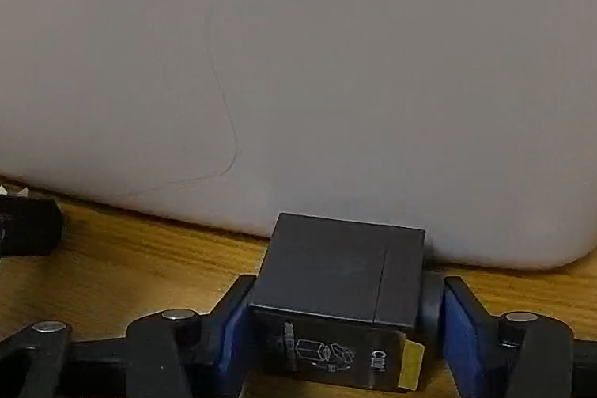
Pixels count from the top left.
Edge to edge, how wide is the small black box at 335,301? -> ~3.6 cm
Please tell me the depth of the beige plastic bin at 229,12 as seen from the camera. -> ~12.2 cm
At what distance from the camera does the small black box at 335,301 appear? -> ~12.2 cm
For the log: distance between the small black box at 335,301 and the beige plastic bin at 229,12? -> ~6.6 cm
